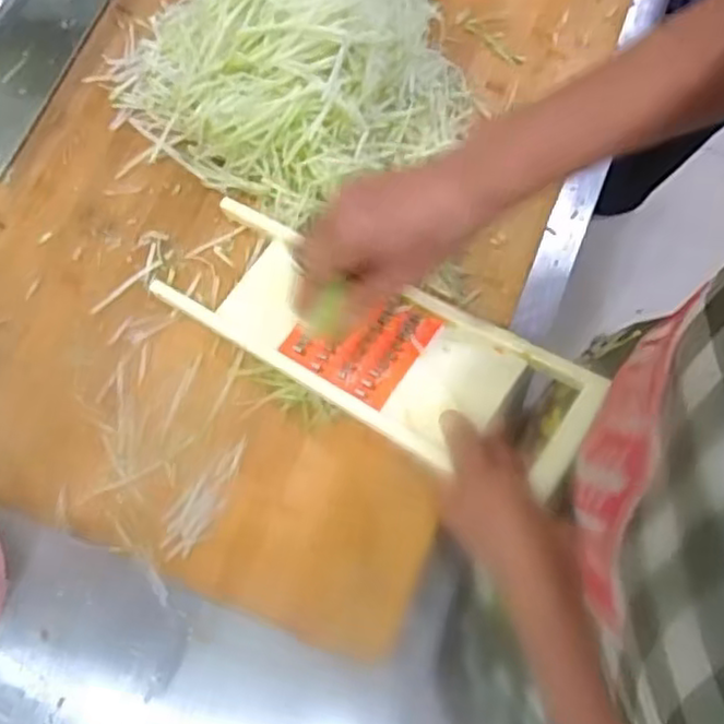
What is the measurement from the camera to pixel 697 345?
258 millimetres

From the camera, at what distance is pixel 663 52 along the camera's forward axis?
380 mm

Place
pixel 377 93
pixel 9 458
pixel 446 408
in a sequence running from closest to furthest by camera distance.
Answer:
pixel 446 408 → pixel 9 458 → pixel 377 93

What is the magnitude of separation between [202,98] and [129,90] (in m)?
0.073

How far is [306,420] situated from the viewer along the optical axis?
0.558m

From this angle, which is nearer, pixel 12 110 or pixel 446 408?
pixel 446 408

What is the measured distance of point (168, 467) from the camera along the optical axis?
1.775ft

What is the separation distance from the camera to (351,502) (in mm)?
550

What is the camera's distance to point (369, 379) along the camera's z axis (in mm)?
492

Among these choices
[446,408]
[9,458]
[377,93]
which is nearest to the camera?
[446,408]

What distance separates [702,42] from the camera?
37.2cm

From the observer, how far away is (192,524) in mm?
533

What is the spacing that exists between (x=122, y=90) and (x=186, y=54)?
0.208ft

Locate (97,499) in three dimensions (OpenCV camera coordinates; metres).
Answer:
(-0.197, 0.102, 0.529)

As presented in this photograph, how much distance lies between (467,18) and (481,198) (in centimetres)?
34.2

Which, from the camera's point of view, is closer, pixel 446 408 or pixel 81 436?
pixel 446 408

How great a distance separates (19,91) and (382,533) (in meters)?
0.474

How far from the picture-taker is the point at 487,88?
0.642 metres

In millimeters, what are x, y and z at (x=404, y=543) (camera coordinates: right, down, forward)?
(29, 133, 544)

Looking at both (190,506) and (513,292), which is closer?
(190,506)

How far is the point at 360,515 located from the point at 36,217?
354mm

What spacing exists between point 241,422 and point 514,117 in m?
0.294

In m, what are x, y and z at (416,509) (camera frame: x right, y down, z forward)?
(0.038, 0.109, 0.550)
